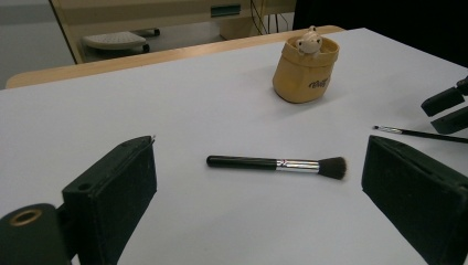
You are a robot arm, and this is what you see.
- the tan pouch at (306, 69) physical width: 73 millimetres.
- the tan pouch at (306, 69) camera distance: 320 millimetres.
